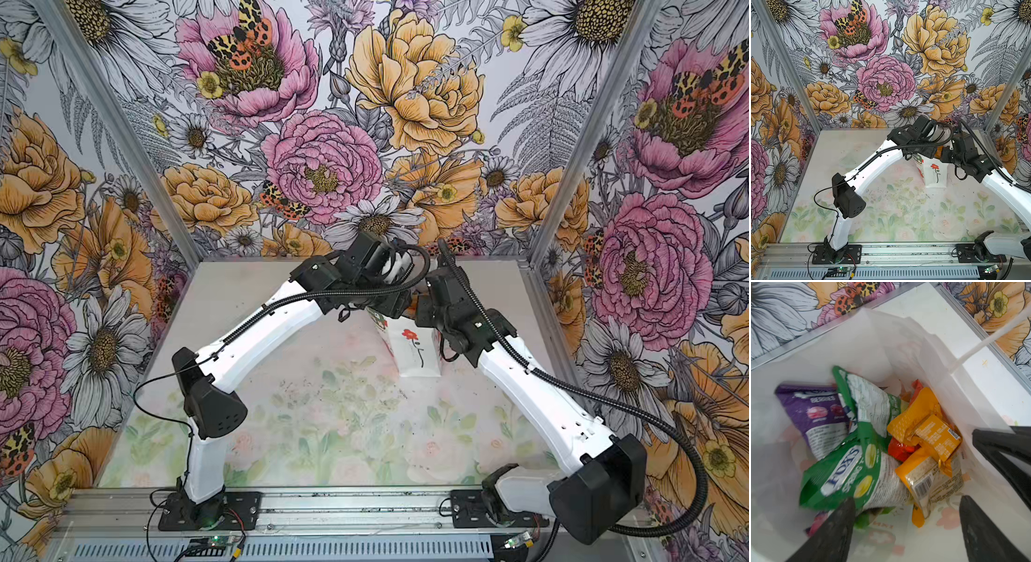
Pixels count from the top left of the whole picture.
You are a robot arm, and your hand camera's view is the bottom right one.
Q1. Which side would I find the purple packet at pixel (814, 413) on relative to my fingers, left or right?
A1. For the purple packet at pixel (814, 413), it's left.

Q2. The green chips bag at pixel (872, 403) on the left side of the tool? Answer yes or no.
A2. yes

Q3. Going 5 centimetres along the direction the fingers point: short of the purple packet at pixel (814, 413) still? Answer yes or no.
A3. yes

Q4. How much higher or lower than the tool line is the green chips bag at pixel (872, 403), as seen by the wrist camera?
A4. Jog 2.7 centimetres up.

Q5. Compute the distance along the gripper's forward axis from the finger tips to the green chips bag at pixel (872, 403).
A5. 8.8 centimetres along the approach axis.

